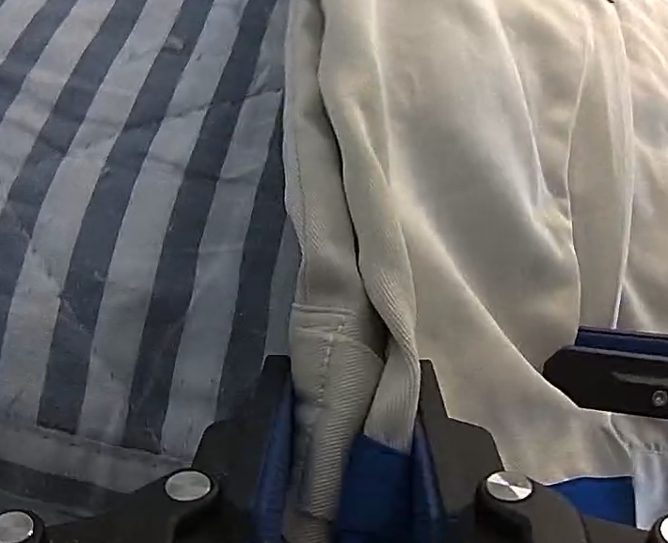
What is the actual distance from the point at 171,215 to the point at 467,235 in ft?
0.307

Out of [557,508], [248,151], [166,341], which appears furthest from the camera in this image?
[248,151]

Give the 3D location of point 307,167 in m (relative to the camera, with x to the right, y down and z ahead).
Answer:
(-0.007, -0.026, 0.147)

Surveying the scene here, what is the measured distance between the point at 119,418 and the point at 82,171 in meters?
0.071

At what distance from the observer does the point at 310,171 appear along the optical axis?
147 mm

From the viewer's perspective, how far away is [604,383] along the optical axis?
0.178 metres

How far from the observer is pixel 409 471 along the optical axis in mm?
106

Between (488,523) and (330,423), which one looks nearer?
(488,523)

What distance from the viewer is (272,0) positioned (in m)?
0.212

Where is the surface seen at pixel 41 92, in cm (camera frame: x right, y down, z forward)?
(-9.2, -5.5, 15.9)

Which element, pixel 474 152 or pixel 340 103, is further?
pixel 474 152

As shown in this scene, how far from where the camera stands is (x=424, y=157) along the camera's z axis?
0.606 ft

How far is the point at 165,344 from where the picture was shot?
0.495ft

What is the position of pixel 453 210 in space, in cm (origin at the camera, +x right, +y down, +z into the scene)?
(3.9, -2.0, 18.6)

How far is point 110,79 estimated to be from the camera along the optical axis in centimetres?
17.1

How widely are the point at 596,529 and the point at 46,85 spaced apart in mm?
183

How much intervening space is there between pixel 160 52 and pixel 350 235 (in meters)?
0.101

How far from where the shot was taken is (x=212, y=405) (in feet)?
0.490

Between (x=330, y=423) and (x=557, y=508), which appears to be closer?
(x=557, y=508)

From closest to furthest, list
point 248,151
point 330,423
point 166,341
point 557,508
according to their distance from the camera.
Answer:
point 557,508 < point 330,423 < point 166,341 < point 248,151

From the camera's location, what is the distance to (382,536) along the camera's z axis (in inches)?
4.17

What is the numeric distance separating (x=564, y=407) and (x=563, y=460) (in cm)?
1.8
